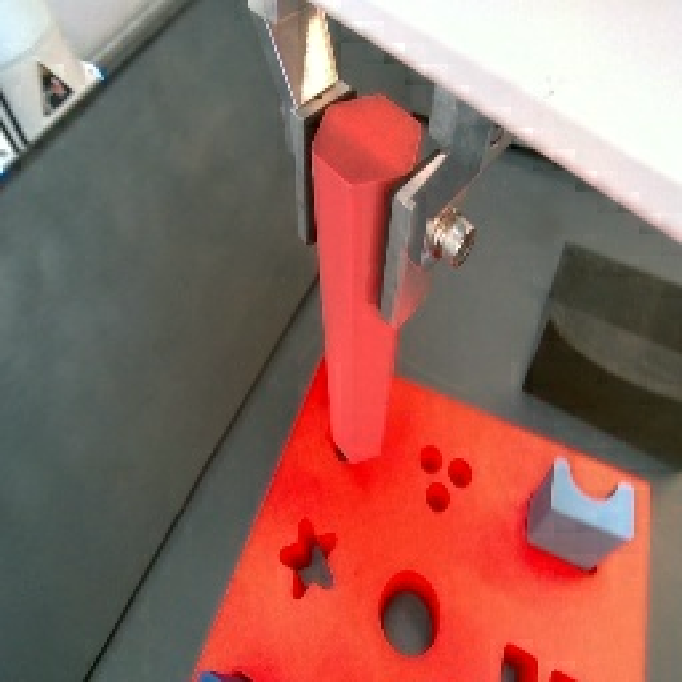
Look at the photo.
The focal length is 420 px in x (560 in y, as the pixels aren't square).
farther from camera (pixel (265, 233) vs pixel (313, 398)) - Pixel (265, 233)
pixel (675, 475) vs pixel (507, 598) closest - Pixel (507, 598)
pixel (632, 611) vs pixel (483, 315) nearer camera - Pixel (632, 611)
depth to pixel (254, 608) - 0.257 m
